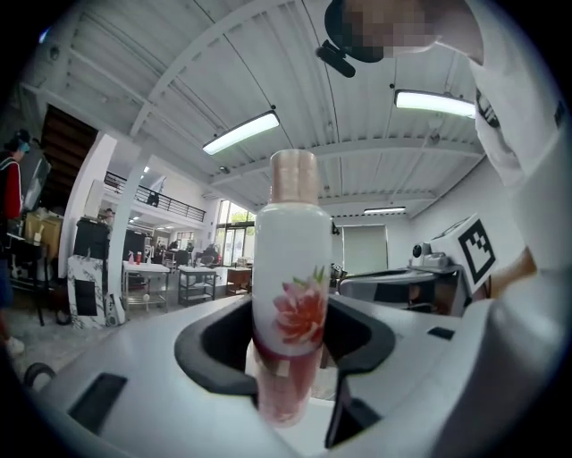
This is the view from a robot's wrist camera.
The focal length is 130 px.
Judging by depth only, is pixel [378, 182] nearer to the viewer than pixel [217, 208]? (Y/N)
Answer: Y.
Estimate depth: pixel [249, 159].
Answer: 2.42 metres.
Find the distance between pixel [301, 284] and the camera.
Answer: 0.06 metres.
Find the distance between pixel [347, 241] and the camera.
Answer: 5.15 metres.
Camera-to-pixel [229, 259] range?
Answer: 4.99 metres.
